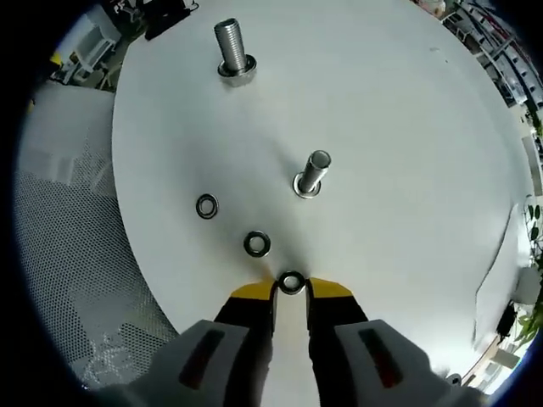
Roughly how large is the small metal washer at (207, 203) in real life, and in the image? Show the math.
Actual size ≈ 1.9 cm
Opposite edges: (207, 193), (207, 219)
Size in pixels = 219 − 193 = 26 px
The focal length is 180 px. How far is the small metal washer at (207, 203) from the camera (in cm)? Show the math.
Depth = focal length × actual size ÷ size in pixels = 180 × 1.9 ÷ 26 = 13.2 cm
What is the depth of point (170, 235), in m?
0.13
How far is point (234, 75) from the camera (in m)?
0.12
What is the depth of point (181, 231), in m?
0.13
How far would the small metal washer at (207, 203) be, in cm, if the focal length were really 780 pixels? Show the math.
Depth = focal length × actual size ÷ size in pixels = 780 × 1.9 ÷ 26 = 57.0 cm
